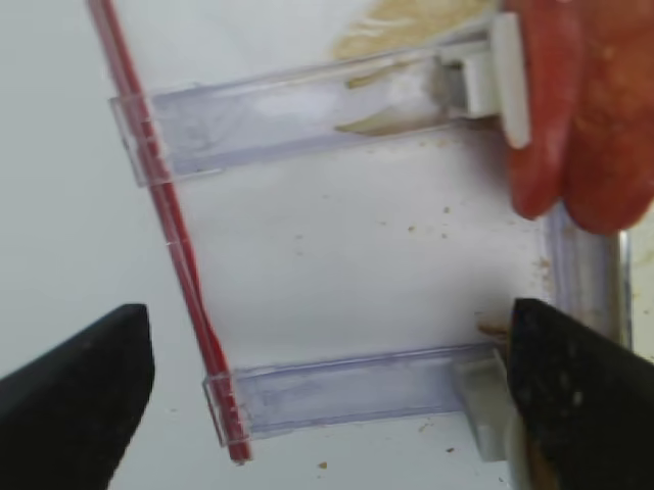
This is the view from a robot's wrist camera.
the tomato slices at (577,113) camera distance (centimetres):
16.5
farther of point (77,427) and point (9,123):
point (9,123)
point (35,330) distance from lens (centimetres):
25.2
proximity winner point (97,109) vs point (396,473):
point (97,109)
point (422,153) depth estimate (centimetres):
21.1
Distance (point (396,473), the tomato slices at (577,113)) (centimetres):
20.0
